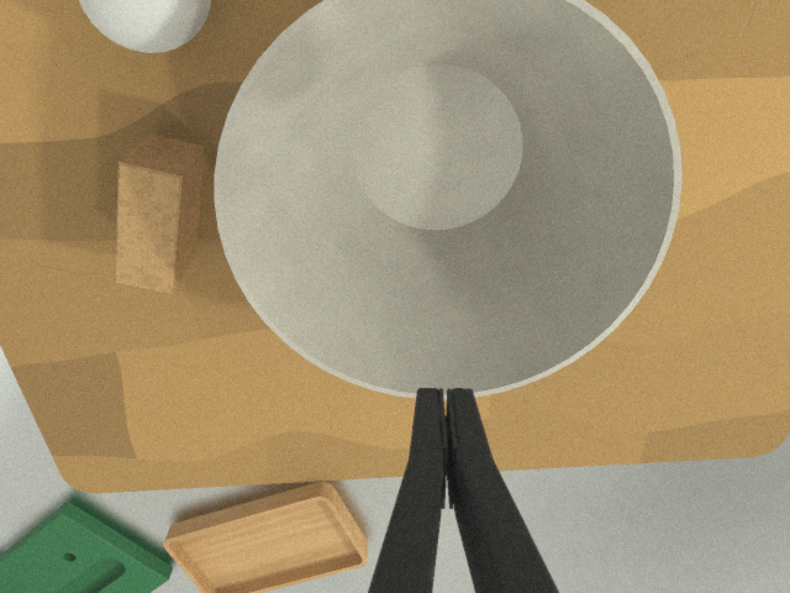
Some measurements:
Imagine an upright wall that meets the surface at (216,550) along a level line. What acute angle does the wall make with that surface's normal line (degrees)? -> 0
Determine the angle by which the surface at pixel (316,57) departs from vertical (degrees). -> 29
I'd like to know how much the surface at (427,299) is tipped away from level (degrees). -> 60
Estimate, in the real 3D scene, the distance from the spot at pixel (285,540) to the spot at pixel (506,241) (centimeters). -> 22.5
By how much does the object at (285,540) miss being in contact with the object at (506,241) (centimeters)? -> 13.3
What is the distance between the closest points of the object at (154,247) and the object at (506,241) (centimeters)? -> 3.3
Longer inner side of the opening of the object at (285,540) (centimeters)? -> 9.8
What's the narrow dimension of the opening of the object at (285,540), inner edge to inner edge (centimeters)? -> 5.5
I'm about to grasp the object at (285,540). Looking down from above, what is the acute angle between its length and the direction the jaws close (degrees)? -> 22
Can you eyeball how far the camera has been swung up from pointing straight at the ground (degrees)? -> 30
